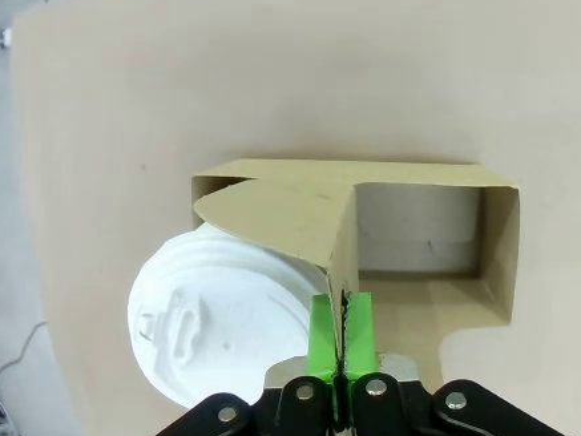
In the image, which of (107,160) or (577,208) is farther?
(107,160)

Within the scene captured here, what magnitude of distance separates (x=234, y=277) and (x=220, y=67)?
0.218 metres

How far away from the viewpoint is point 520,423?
0.088 meters

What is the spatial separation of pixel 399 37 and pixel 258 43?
0.101 metres

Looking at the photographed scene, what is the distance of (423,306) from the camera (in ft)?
1.054

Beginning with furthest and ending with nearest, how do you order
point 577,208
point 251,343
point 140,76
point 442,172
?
1. point 140,76
2. point 577,208
3. point 442,172
4. point 251,343

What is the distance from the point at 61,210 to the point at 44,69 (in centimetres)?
12.2

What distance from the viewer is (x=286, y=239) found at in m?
0.158

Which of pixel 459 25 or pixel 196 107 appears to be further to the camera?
pixel 196 107

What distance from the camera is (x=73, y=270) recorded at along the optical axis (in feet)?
1.302

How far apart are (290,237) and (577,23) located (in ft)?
0.945

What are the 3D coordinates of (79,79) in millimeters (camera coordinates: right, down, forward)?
(-177, -112, 362)

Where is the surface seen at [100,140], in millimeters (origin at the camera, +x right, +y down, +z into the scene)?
(-155, -62, 369)

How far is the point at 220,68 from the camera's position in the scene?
341 mm

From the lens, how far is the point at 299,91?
0.335 metres

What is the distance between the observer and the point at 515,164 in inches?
12.59

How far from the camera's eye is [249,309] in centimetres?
17.1

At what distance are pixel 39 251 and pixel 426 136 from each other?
345 mm

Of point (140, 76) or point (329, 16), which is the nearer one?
point (329, 16)

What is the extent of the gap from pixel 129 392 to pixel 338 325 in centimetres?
34.4

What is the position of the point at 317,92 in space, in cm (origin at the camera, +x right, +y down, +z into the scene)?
(1.8, -8.9, 33.4)

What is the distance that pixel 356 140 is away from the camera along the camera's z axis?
1.102 ft

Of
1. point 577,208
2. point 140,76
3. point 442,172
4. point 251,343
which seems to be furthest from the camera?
point 140,76
